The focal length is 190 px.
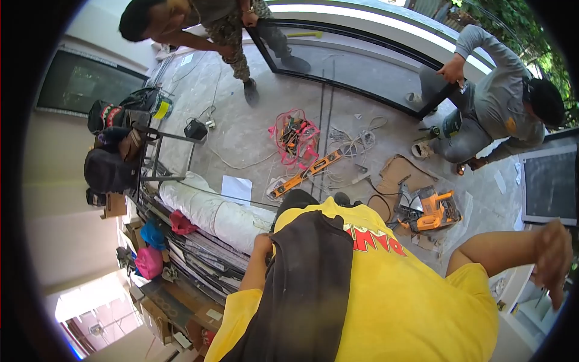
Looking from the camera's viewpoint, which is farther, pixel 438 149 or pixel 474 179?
pixel 474 179

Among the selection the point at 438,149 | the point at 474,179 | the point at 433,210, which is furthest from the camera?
the point at 474,179

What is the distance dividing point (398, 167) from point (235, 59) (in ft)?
4.425

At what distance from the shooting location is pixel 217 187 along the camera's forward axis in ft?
4.827

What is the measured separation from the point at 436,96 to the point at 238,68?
1.327 m

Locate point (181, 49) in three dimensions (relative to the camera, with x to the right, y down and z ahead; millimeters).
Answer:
(-1568, -1695, 1469)

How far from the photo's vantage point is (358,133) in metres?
1.208

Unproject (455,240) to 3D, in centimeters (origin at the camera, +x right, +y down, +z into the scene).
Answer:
(120.1, 45.0, 107.5)

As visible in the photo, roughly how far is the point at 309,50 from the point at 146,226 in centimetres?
228.3

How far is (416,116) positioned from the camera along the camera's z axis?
111.2 centimetres

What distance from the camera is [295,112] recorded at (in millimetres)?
1230

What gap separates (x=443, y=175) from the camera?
1105mm

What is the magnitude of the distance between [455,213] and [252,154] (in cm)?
138.9

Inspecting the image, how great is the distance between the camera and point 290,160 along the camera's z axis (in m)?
1.261

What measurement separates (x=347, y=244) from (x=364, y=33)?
0.917m

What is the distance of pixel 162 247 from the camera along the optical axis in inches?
54.45

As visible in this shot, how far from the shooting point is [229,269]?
4.171 feet

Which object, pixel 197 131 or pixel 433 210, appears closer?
pixel 433 210

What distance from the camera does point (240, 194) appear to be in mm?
1383

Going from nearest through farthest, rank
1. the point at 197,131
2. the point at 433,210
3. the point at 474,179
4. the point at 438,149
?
the point at 433,210 → the point at 438,149 → the point at 474,179 → the point at 197,131

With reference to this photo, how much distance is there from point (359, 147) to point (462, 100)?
30.68 inches

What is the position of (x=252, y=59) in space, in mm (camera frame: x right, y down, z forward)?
(-515, -1204, 1440)
